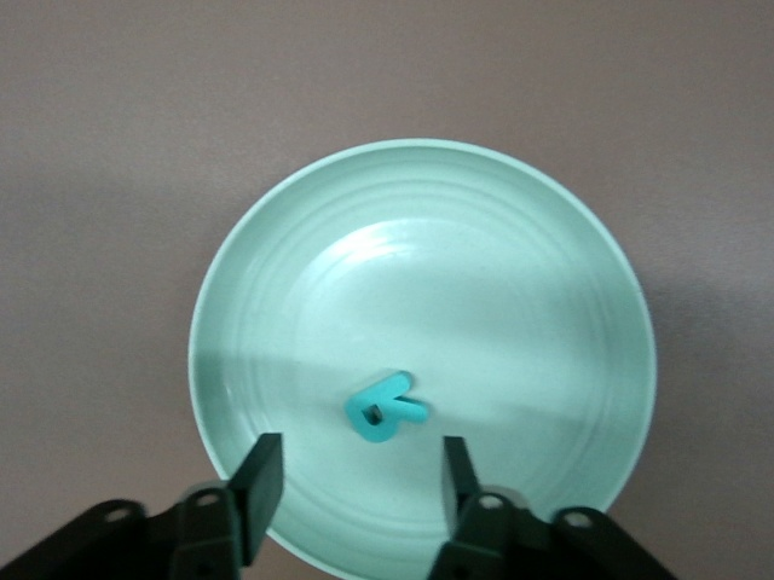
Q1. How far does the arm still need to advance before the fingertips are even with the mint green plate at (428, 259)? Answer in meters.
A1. That'd be 0.058 m.

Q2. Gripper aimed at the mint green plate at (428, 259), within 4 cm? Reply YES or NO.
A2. NO

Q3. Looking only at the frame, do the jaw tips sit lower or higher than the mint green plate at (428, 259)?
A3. The jaw tips are lower in the frame.

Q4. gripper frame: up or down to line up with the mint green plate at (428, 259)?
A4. Move the gripper up.

